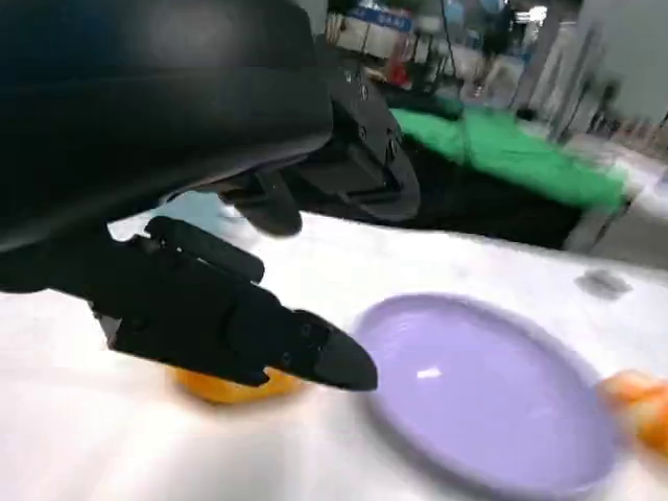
<question>Pixel (502, 31) further away than the plate at (490, 397)? Reply YES or NO.</question>
<answer>YES</answer>
<question>Looking at this photo, is pixel (404, 452) or pixel (553, 20) farther from where the picture was taken? Tell me briefly.</question>
<answer>Seen from the camera, of pixel (404, 452) and pixel (553, 20) the further one is pixel (553, 20).</answer>
<question>Tell me which of pixel (625, 237) and pixel (513, 68) is more distant from the lens. Tell me briefly.</question>
<answer>Between pixel (625, 237) and pixel (513, 68), the more distant from the lens is pixel (513, 68).</answer>
<question>Out of pixel (519, 390) and pixel (254, 236), which is closer in? Tell me briefly.</question>
<answer>Comparing pixel (519, 390) with pixel (254, 236), the nearer to the camera is pixel (519, 390).</answer>
<question>What's the as-the-crow-flies distance from the plate at (490, 397) to pixel (254, 236) in millimeters? A rough figure will do. Tell me briefly.</question>
<answer>Straight-line distance, the plate at (490, 397) to pixel (254, 236): 301 millimetres.</answer>
<question>how far apart pixel (502, 31) and pixel (513, 68)
Use millimeters. A rough figure will do. Tell me briefly.</question>
<answer>Measured point to point, pixel (502, 31) and pixel (513, 68) are 356 millimetres apart.</answer>
